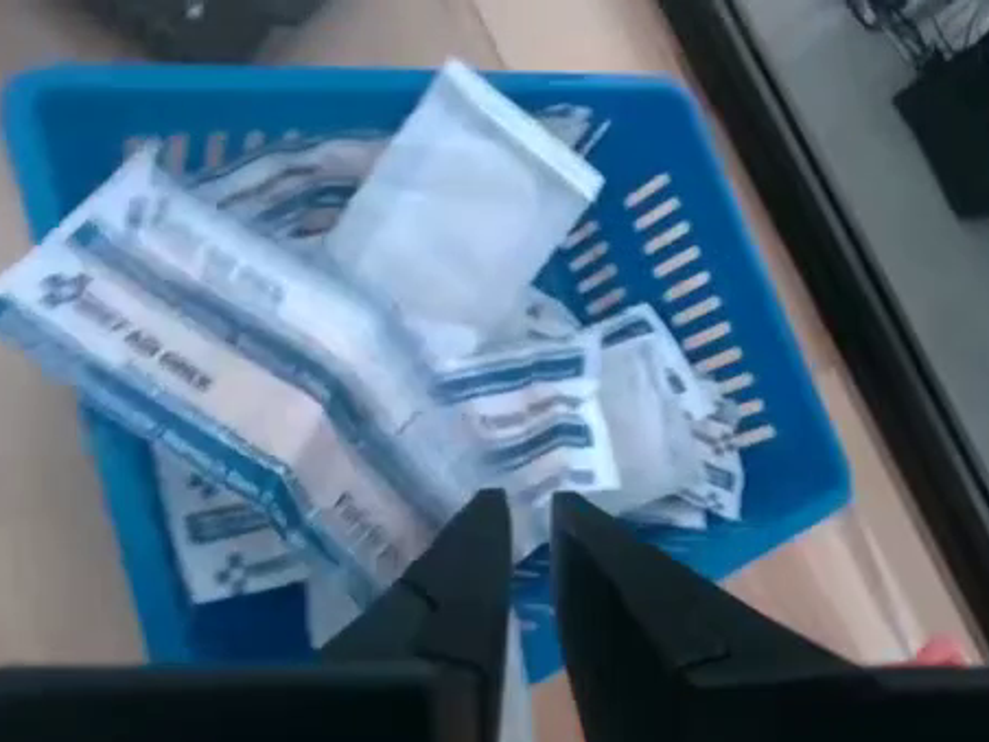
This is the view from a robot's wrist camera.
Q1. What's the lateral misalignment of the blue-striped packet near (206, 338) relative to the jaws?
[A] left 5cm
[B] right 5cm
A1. [A]

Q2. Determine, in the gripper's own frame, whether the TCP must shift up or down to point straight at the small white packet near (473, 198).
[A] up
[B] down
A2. [A]

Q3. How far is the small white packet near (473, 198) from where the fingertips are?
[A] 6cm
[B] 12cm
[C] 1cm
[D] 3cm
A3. [A]

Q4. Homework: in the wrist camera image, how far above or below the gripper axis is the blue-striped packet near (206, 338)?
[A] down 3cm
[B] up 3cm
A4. [B]

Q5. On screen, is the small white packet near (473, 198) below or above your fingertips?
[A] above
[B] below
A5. [A]

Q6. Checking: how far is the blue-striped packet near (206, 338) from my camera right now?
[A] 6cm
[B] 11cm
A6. [B]

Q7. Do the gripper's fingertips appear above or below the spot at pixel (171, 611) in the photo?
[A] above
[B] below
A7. [A]

